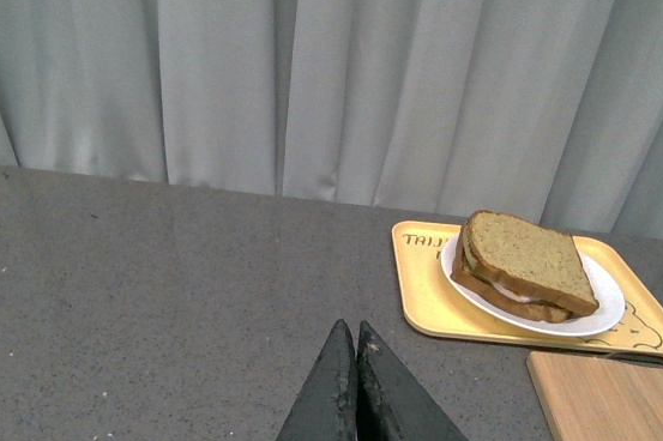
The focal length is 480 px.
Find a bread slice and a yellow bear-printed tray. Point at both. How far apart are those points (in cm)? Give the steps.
Bread slice: at (519, 254), depth ≈ 52.1 cm
Yellow bear-printed tray: at (437, 310), depth ≈ 54.3 cm
Gap across the image ≈ 10.6 cm
Depth gap = 54.3 - 52.1 = 2.2 cm
Distance = √(gap across the image² + depth gap²) = √(10.6² + 2.2²) = 10.8 cm
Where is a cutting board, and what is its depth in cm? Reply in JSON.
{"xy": [615, 415], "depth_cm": 41.9}
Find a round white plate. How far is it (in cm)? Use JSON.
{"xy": [607, 290], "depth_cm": 55.1}
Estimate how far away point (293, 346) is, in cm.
48.2
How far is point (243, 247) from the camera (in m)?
0.630
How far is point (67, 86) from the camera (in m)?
0.716
